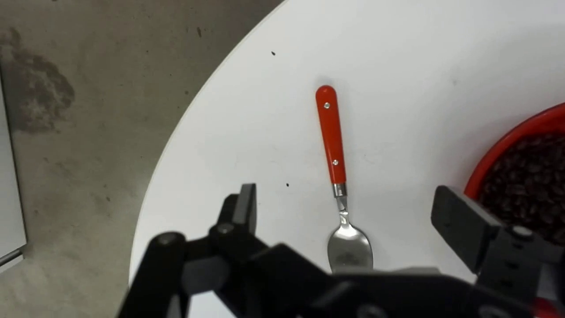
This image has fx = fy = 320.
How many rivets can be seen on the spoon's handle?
There are two rivets on the handle.
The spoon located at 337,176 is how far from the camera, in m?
~0.287m
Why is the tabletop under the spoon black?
The tabletop isn't black; it's white.
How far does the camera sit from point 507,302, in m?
~0.075m
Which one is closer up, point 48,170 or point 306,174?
point 306,174
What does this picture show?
A red-handled metal spoon lies on a white table next to a red container of dark beans, with a black gripper in the foreground.
